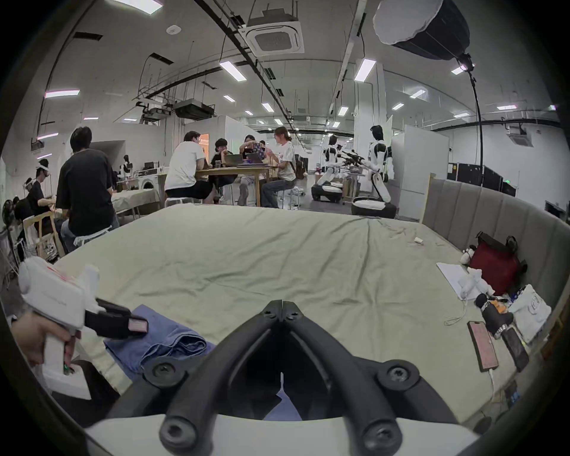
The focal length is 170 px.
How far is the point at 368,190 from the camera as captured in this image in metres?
4.712

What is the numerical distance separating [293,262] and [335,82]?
774.5 centimetres

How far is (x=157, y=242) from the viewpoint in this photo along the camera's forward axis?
1.968 feet

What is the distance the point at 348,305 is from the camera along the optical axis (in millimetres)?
350

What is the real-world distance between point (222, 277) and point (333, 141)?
3.831m

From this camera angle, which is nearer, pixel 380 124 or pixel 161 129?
pixel 380 124

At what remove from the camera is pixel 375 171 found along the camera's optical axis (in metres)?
2.212

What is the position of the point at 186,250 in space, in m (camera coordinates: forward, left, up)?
(0.557, 0.367, -0.083)

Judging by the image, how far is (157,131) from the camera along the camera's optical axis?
5266 millimetres

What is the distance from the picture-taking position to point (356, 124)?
4.854 metres

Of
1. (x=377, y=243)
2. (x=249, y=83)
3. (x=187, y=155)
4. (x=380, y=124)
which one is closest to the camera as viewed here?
(x=377, y=243)

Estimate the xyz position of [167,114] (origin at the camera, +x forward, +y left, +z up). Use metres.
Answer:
(4.955, 5.007, 4.856)

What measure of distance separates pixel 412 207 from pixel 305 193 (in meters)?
2.734

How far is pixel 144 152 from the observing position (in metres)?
4.909

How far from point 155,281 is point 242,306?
0.276m

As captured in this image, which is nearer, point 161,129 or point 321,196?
point 321,196

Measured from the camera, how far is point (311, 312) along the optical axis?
1.092ft

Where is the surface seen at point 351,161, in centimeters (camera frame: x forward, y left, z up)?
(257.7, -111.6, 112.6)

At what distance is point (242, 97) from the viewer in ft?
19.689

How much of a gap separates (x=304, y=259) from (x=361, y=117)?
6.166 m

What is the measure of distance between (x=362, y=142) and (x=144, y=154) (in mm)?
8403

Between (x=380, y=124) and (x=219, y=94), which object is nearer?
(x=380, y=124)

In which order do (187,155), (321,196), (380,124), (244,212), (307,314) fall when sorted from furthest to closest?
1. (380,124)
2. (321,196)
3. (187,155)
4. (244,212)
5. (307,314)
